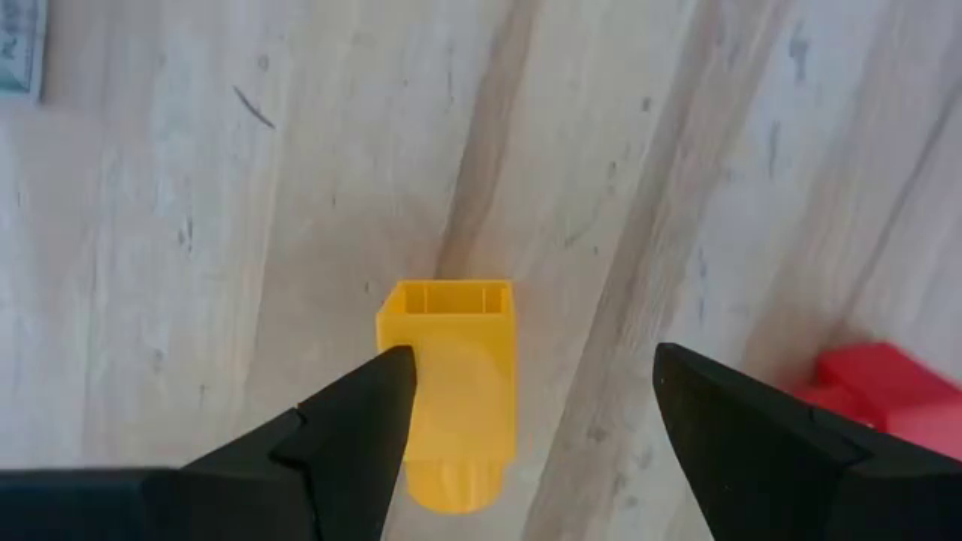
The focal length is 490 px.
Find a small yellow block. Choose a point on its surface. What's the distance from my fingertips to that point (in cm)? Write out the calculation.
Where the fingertips would meet: at (529, 360), depth ≈ 11.0 cm
Small yellow block: at (442, 316), depth ≈ 10.7 cm
Forward = object depth − fingertip depth = 10.7 − 11.0 = -0.3 cm
Right of the fingertips ≈ -1.9 cm
Down from the fingertips ≈ -1.0 cm
Total distance = √(forward² + right² + down²) = √((-0.3)² + (-1.9)² + (-1.0)²) = 2.2 cm
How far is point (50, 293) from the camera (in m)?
0.133
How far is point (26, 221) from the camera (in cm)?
12.7
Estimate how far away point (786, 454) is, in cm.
6.5
